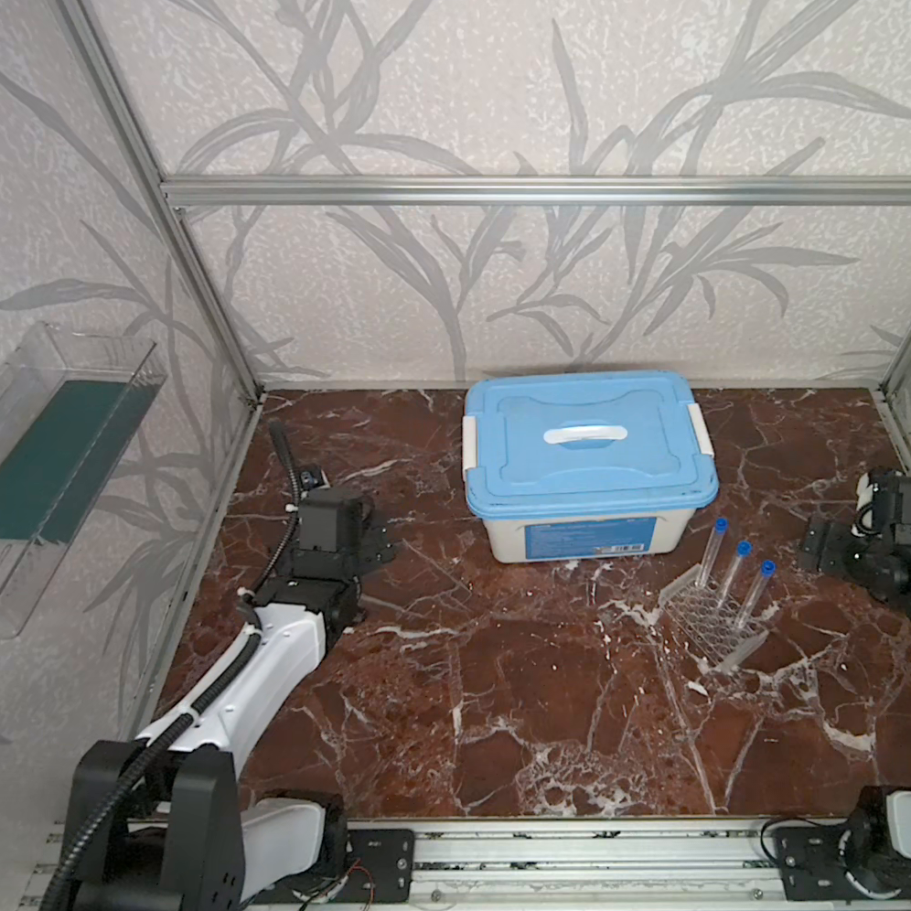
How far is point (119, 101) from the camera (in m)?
0.85
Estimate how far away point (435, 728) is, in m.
0.85
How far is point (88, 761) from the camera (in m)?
0.42
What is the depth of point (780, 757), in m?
0.84
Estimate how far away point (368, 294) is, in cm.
112.7
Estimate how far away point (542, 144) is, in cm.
93.8
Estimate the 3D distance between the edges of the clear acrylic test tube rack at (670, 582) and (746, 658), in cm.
14.1
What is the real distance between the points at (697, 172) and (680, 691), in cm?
72.4
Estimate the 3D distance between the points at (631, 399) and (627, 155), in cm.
34.4
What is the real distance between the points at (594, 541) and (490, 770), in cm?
32.3
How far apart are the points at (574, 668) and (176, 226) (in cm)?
85.4
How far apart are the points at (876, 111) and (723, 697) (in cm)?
80.7
